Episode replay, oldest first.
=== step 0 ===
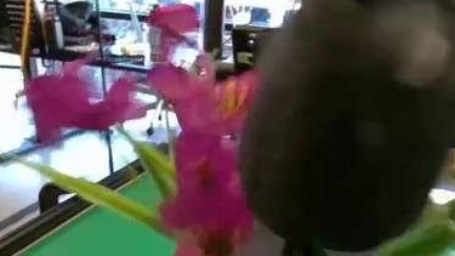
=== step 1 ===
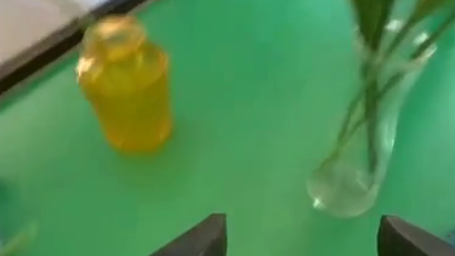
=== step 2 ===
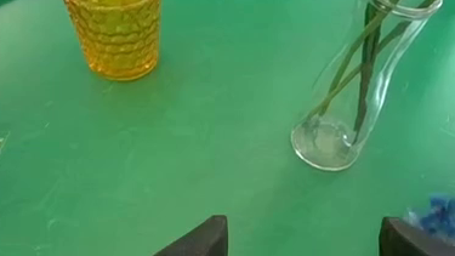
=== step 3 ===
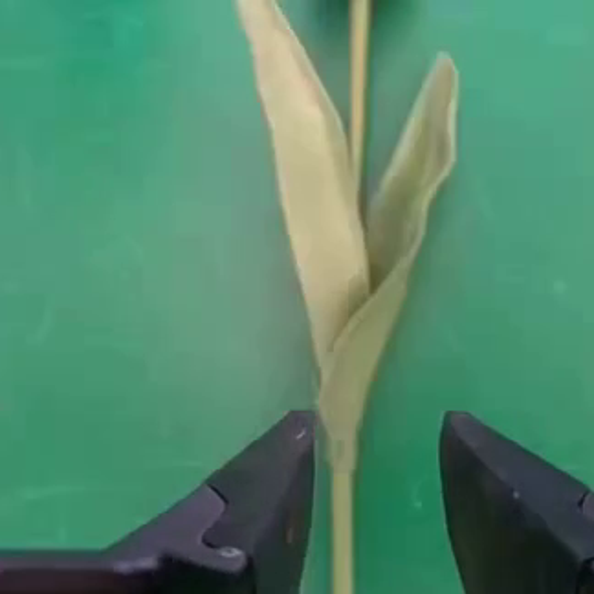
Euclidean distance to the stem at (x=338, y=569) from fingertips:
0.052 metres.
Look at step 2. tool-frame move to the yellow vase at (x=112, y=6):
Left 0.115 metres, up 0.068 metres and forward 0.206 metres.
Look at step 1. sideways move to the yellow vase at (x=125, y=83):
Left 0.113 metres.
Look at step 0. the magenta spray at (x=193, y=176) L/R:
Left.
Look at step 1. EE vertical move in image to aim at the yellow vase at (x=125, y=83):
Up.
